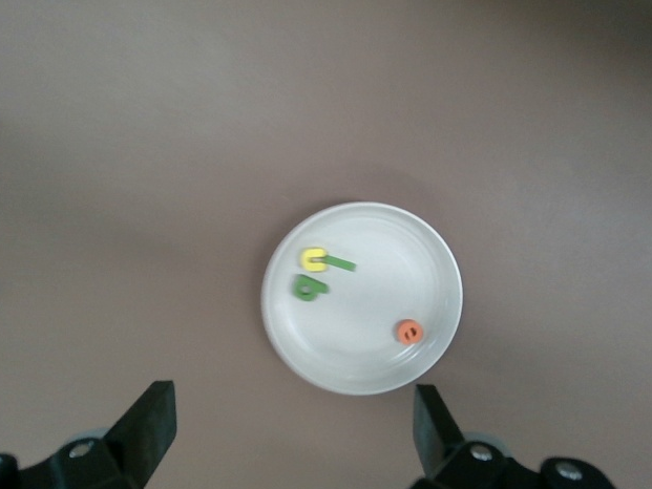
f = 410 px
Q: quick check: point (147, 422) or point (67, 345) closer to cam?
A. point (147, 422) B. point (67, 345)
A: A
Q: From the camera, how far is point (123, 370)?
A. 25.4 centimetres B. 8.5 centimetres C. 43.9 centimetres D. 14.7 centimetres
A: C
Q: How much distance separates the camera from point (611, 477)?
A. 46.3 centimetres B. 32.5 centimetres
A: A
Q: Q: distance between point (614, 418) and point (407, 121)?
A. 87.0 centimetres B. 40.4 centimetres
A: B
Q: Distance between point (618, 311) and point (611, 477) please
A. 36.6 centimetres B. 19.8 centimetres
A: B
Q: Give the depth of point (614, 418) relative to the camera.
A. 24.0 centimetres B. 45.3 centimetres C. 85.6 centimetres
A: B
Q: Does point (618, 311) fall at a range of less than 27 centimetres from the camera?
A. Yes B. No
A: B
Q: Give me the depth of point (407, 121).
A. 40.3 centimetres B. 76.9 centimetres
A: A
